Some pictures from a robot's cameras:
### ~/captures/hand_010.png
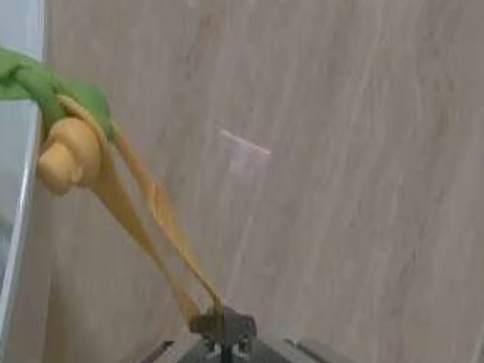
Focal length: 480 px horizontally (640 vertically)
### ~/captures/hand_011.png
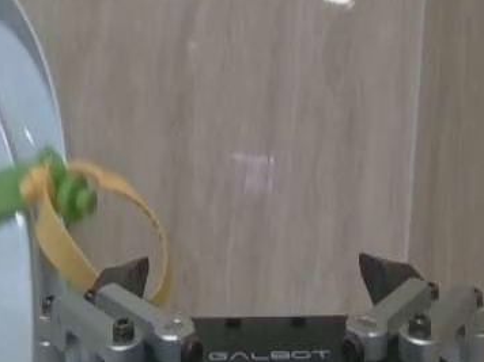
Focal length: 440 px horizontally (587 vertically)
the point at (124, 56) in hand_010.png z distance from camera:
51.1 centimeters.
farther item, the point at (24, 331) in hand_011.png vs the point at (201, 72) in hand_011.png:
The point at (201, 72) in hand_011.png.
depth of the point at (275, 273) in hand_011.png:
55.4 centimeters.
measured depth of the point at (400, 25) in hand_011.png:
58.9 centimeters.
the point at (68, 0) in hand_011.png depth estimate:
56.4 centimeters.
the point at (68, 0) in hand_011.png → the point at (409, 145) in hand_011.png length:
47.3 centimeters.
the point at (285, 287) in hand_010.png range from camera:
52.9 centimeters.
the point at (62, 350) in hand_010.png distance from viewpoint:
47.0 centimeters.
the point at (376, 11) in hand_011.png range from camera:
58.4 centimeters.
